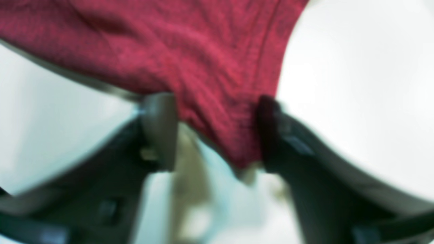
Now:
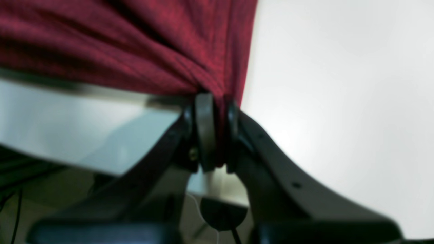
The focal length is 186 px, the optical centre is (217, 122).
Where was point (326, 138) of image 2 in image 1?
out of view
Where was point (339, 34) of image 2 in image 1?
out of view
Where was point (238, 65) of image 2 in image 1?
moved
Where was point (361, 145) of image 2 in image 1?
out of view
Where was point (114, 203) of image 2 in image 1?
on the gripper
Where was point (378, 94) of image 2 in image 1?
out of view
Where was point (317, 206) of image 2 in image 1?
on the gripper
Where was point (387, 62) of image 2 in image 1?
out of view
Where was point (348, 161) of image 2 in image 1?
out of view
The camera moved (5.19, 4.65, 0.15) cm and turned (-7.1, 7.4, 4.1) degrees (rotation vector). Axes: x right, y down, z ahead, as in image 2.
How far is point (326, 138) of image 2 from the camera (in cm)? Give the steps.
In image 1: out of view, so can't triangulate
Estimated depth: about 13.3 cm
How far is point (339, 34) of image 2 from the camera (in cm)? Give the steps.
In image 1: out of view, so can't triangulate
Estimated depth: about 13.4 cm
